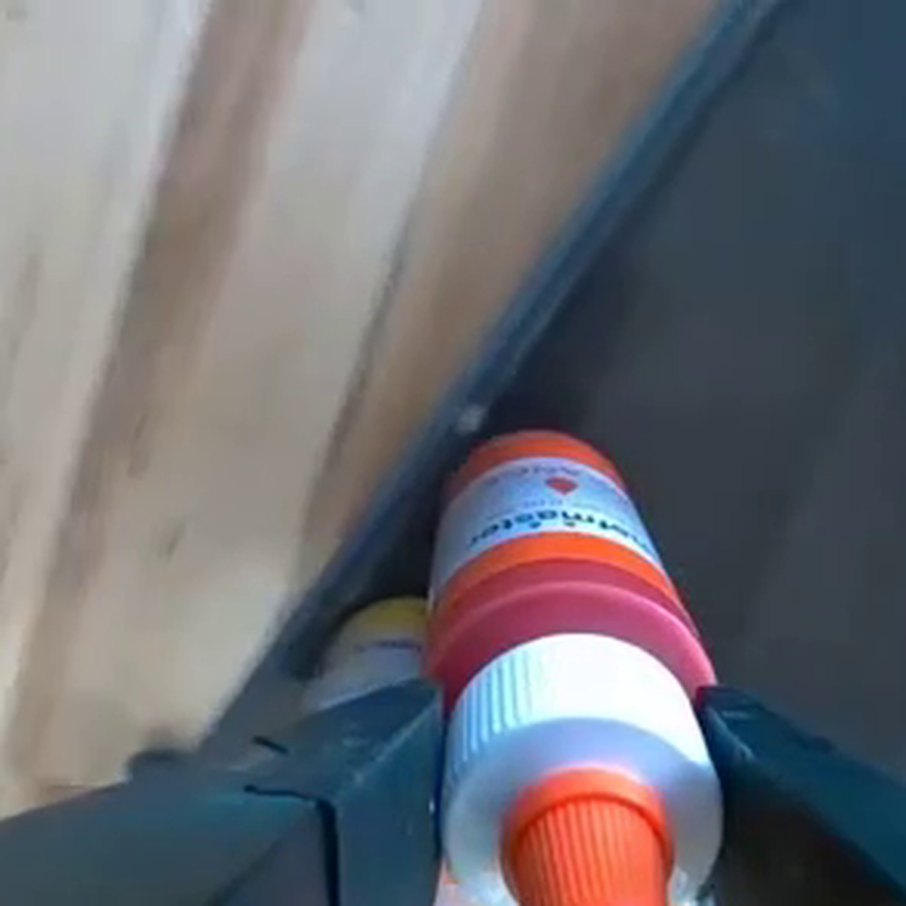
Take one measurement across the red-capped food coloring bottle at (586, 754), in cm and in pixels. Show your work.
Real size ≈ 2.4 cm
Edge pixels: (445, 762), (704, 748)
Size in pixels = sqrt((704 - 445)^2 + (762 - 748)^2) = 259 px
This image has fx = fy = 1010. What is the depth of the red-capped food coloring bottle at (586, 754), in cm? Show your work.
Depth = focal length * real size / size in pixels = 1010 * 2.4 / 259 = 9.4 cm
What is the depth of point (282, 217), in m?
0.178
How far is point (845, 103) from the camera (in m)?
0.175
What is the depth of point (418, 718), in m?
0.094
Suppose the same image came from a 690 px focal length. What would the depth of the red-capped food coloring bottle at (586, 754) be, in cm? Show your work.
Depth = focal length * real size / size in pixels = 690 * 2.4 / 259 = 6.4 cm
